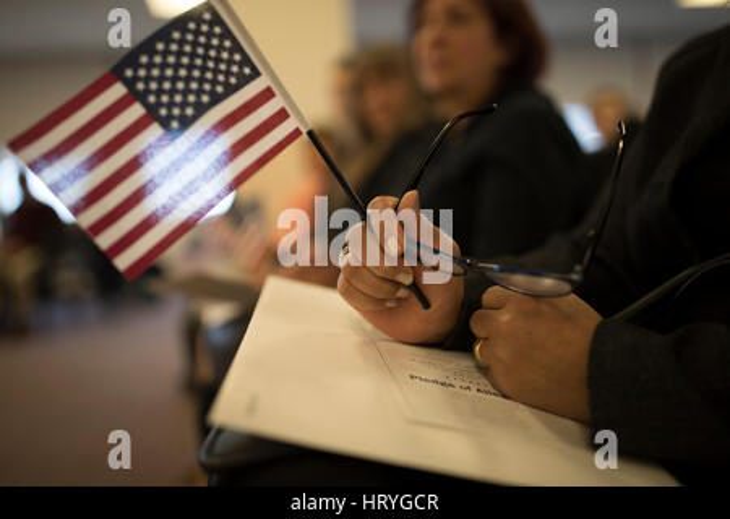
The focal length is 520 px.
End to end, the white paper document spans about 0.276 meters.
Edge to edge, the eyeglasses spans 0.126 meters.
